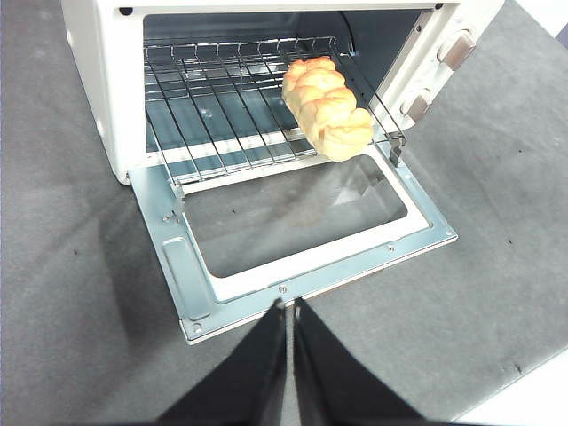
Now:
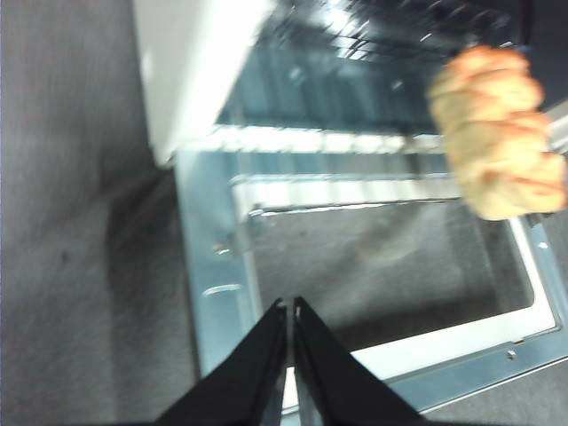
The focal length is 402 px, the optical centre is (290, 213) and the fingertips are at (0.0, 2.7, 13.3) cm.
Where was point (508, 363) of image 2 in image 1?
[388, 253]
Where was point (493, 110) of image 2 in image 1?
[314, 93]
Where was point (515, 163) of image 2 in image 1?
[334, 120]
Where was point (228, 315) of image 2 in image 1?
[181, 256]
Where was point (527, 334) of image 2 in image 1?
[405, 234]
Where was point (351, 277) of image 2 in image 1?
[274, 230]
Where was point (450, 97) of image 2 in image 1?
[290, 94]
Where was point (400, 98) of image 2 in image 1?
[285, 111]
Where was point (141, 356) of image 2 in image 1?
[136, 300]
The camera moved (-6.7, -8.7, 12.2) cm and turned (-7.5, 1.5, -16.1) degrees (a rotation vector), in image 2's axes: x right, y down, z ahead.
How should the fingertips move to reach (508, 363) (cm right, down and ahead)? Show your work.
Same point in image 1: (388, 253)
Lens distortion: small
With the camera's turn undone = (388, 253) rotated by (7.5, -1.5, 16.1) degrees = (369, 225)
Disparity in x = 369 - 508 = -139 px
Pixels from centre = 369 - 290 = 79 px
Depth = (focal length * move right - pixels from centre * move ahead) / disparity = (402 * (-6.7) - 79 * 12.2) / (-139) = (-2693.4 - 963.8) / (-139) = -3657.2 / (-139) = 26.3 cm
Right of the camera ~ 14.1 cm
Down from the camera ~ 9.8 cm
Offset = (right, down, depth) - fingertips = (14.1, 9.8, 26.3) - (0.0, 2.7, 13.3) = (14.1, 7.1, 13.0) cm
Is that point where the fingertips would close? no
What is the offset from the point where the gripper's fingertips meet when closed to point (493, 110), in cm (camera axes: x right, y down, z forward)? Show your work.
Same point in image 1: (314, 93)
Lens distortion: small
With the camera's turn undone = (314, 93) rotated by (7.5, -1.5, 16.1) degrees = (346, 45)
Disparity in x = 346 - 493 = -147 px
Pixels from centre = 346 - 290 = 56 px
Depth = (focal length * move right - pixels from centre * move ahead) / disparity = (402 * (-6.7) - 56 * 12.2) / (-147) = (-2693.4 - 683.2) / (-147) = -3376.6 / (-147) = 23.0 cm
Right of the camera = (x - centre x) * depth / focal length = (493 - 290) * 23.0 / 402 = 11.6 cm
Down from the camera = (y - centre y) * depth / focal length = (110 - 213) * 23.0 / 402 = -5.9 cm
Offset = (right, down, depth) - fingertips = (11.6, -5.9, 23.0) - (0.0, 2.7, 13.3) = (11.6, -8.6, 9.7) cm
Is that point where the fingertips would close? no
